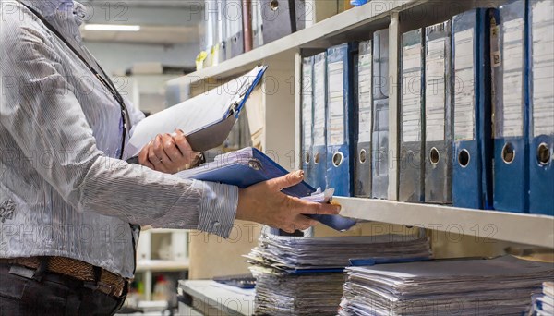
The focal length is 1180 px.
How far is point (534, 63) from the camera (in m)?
1.638
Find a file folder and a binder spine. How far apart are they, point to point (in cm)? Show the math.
File folder: at (473, 110), depth: about 176.0 cm
Binder spine: at (438, 115), depth: about 185.8 cm
Gap across the image: about 3.9 cm
Depth gap = 185.8 - 176.0 = 9.8 cm
Distance = sqrt(gap across the image^2 + depth gap^2) = sqrt(3.9^2 + 9.8^2) = 10.5 cm
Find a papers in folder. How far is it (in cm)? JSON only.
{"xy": [257, 173], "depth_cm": 192.9}
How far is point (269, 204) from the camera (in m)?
1.948
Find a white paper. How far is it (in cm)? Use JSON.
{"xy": [192, 113], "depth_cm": 227.0}
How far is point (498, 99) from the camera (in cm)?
171.8
